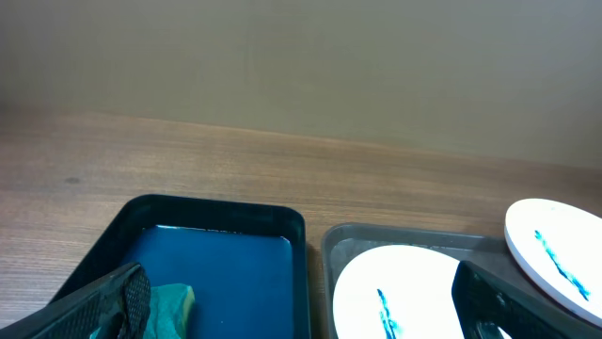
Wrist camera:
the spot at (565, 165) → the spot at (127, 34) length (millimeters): 934
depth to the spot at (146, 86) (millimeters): 564
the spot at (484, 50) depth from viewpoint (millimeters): 550
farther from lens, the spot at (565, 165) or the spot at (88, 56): spot at (565, 165)
